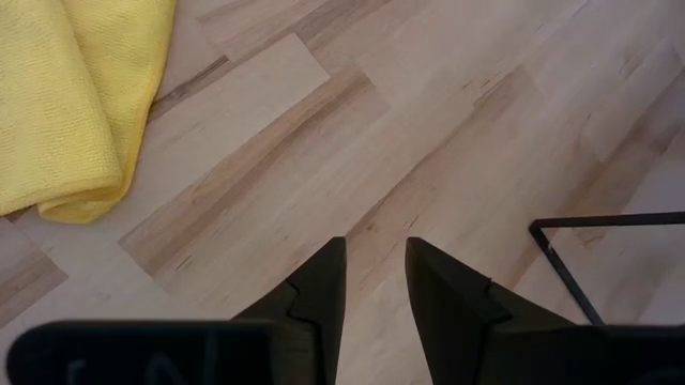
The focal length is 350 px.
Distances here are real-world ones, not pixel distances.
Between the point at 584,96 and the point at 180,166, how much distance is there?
0.38 meters

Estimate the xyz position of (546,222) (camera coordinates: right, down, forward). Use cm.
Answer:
(17.5, 2.3, 30.0)

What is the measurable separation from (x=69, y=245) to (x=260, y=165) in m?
0.12

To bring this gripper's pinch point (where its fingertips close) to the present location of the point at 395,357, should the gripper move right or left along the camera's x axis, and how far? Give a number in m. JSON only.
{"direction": "right", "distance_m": 0.028}

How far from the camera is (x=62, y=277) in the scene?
196 millimetres

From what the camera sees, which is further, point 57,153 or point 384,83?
point 384,83

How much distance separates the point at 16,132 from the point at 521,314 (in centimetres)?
24.1

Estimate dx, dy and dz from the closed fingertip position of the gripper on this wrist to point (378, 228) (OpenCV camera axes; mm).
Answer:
(15, 5, 154)

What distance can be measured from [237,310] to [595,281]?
33.7cm

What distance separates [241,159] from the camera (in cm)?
23.3

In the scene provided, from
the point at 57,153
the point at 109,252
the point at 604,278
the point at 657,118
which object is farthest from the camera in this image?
the point at 657,118

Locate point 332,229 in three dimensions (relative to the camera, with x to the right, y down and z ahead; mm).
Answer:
(-9, 24, 252)

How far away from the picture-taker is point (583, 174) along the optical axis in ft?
1.12

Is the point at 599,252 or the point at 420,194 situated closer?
the point at 420,194

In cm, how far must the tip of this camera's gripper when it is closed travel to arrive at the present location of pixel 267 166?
14.9

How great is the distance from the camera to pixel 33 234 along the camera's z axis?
0.19 m

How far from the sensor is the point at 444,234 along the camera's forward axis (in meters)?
0.28

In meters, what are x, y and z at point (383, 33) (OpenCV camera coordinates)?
(0.031, -0.130, 0.275)

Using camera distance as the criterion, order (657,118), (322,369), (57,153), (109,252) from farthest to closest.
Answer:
(657,118)
(109,252)
(57,153)
(322,369)

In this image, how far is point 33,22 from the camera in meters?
0.18

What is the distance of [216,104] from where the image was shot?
230 millimetres

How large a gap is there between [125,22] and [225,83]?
2.51 inches

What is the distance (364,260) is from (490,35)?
0.764 ft

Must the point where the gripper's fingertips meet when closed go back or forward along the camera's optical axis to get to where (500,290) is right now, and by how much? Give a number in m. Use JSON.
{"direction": "back", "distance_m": 0.039}

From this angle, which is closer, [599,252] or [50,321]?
[50,321]

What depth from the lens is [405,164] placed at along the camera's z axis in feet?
0.90

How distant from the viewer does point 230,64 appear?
0.23 meters
